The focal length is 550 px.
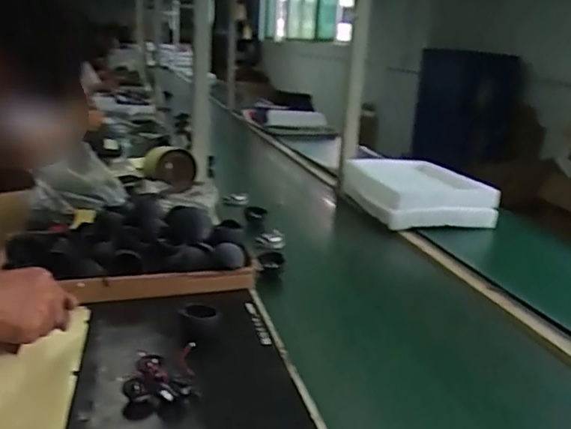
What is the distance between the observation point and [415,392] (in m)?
1.113

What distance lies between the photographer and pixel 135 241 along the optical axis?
970mm

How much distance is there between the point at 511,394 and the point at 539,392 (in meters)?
0.078

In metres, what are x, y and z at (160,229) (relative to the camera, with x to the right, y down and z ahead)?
(-0.229, 0.028, 1.009)

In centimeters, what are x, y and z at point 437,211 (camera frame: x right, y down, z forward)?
(38.0, -0.8, 136.8)

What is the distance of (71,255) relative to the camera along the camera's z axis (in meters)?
0.959

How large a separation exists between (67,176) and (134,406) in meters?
0.886

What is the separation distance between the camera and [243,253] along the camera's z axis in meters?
1.003

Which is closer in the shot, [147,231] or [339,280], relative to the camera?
[147,231]

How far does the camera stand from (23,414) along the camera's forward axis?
63.2cm

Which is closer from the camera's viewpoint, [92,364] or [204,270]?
[92,364]

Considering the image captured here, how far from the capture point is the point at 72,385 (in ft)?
2.312

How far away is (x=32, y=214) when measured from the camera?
4.464 ft

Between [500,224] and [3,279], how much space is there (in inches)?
47.84

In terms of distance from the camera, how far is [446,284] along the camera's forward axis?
1.123m

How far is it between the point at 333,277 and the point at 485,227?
421mm

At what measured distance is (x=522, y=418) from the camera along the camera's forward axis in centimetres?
84.1

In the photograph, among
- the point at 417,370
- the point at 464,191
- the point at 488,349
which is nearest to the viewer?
the point at 488,349

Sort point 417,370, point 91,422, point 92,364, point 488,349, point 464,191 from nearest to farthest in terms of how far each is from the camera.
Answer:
point 91,422 < point 92,364 < point 488,349 < point 417,370 < point 464,191

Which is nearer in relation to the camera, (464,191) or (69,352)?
(69,352)

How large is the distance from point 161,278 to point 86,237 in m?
0.224

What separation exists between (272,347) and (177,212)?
382 millimetres

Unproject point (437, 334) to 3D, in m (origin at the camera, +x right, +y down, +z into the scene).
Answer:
(0.309, 0.245, 1.120)
